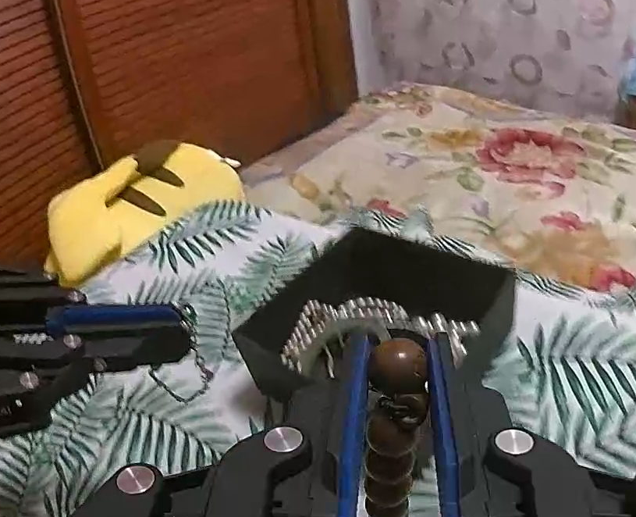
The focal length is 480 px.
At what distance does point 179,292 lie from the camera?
1.402 ft

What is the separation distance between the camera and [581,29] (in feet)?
5.218

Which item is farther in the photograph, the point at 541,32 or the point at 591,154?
the point at 541,32

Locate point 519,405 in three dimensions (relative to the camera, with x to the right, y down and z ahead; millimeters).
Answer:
(118, 91, 262)

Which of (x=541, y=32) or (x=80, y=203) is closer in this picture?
(x=80, y=203)

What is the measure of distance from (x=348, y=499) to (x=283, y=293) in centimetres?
24.2

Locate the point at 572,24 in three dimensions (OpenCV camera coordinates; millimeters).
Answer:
(1018, -966, 1604)

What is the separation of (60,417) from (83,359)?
8.83 inches

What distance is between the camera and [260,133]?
1294 millimetres

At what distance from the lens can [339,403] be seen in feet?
0.310

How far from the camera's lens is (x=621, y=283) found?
2.202 feet

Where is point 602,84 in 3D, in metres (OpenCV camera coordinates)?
(1.174, -0.728, 1.660)

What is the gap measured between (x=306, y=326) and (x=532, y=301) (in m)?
0.164

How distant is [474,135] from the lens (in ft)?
3.949

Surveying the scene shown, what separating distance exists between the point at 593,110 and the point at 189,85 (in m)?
1.648

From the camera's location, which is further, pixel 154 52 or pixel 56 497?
pixel 154 52

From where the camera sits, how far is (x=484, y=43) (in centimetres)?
189.7

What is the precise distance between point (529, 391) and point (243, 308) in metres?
0.230

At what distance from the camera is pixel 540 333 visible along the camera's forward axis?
300 mm

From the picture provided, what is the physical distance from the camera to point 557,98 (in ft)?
5.983

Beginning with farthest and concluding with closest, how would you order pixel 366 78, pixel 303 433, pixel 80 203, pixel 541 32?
1. pixel 366 78
2. pixel 541 32
3. pixel 80 203
4. pixel 303 433

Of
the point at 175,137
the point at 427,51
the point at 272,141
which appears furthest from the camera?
the point at 427,51

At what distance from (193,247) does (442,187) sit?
688 mm
